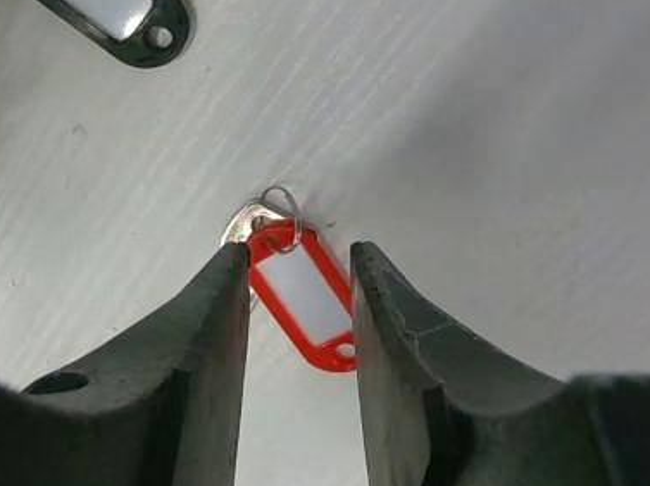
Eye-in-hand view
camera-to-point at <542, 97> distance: 15.6 centimeters
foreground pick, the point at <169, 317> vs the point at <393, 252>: the point at <169, 317>
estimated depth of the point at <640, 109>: 15.5 centimeters
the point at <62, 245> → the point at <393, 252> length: 9.1 centimeters
